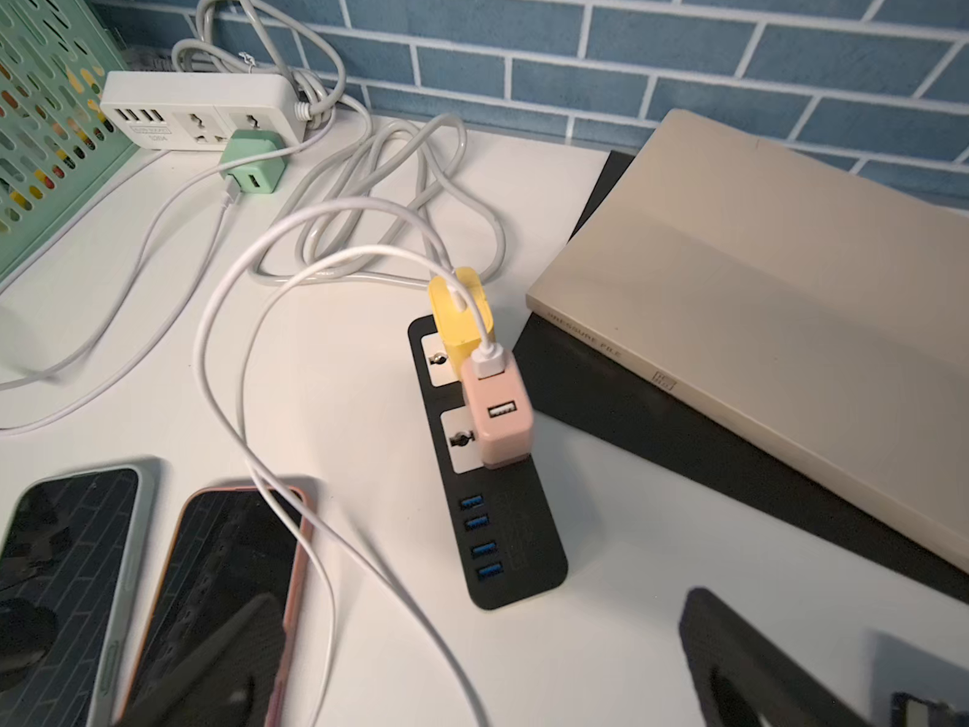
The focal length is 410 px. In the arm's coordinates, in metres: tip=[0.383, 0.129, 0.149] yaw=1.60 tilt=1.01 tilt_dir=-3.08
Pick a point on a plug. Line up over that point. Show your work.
Plug: at (495, 396)
Going straight down, the gripper lands at: (479, 624)
Error right in the image ≈ 0.009 m
Error up in the image ≈ 0.081 m
Image right, in the arm's axes = (cos(yaw), sin(yaw)) = (cos(1.60), sin(1.60)) = (-0.029, 1.000)
Image up, in the arm's axes = (-sin(yaw), cos(yaw)) = (-1.000, -0.029)
Move = error right × image right + error up × image up = 0.009 × (-0.029, 1.000) + 0.081 × (-1.000, -0.029) = (-0.081, 0.007) m
Target = tip + move = (0.383, 0.129) + (-0.081, 0.007) = (0.302, 0.136) m
Length of the move = √((-0.081)² + 0.007²) = 0.081 m
Lined up already (within 0.02 m)? 0.081 ≥ 0.02, so no
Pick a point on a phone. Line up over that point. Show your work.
Phone: at (38, 672)
Going straight down, the gripper lands at: (479, 624)
Error right in the image ≈ -0.221 m
Error up in the image ≈ -0.023 m
Image right, in the arm's axes = (cos(yaw), sin(yaw)) = (cos(1.60), sin(1.60)) = (-0.029, 1.000)
Image up, in the arm's axes = (-sin(yaw), cos(yaw)) = (-1.000, -0.029)
Move = error right × image right + error up × image up = -0.221 × (-0.029, 1.000) + (-0.023) × (-1.000, -0.029) = (0.029, -0.220) m
Target = tip + move = (0.383, 0.129) + (0.029, -0.220) = (0.412, -0.091) m
Length of the move = √(0.029² + (-0.220)²) = 0.222 m
Lined up already (within 0.02 m)? 0.222 ≥ 0.02, so no
